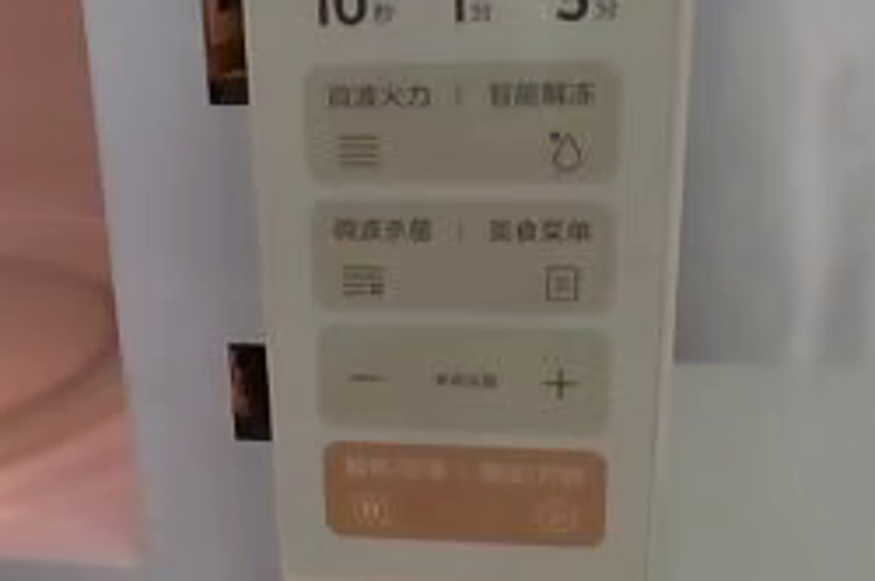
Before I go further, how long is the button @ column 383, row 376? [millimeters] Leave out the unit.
57
